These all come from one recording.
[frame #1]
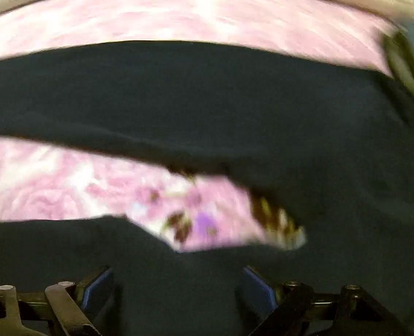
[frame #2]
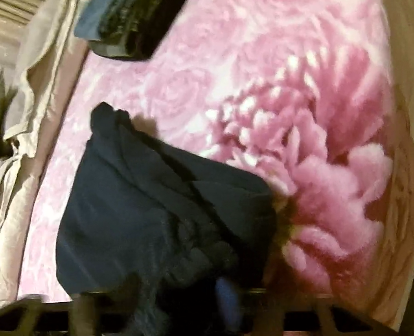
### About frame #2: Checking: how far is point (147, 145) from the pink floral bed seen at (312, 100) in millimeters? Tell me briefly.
Just about 146 millimeters.

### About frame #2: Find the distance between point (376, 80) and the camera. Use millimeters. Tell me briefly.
The depth is 181 millimeters.

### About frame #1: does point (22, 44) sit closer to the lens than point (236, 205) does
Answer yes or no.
No

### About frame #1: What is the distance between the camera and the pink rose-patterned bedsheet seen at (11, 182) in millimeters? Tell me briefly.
Maybe 202 millimeters.

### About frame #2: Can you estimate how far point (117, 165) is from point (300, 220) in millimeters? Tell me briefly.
That's roughly 159 millimeters.

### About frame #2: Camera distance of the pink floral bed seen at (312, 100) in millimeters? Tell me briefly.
It's 216 millimeters away.

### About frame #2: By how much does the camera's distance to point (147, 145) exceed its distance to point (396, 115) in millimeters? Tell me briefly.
Point (147, 145) is 93 millimeters farther back.

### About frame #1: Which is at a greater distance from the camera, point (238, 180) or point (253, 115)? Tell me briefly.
Point (253, 115), it's more distant.

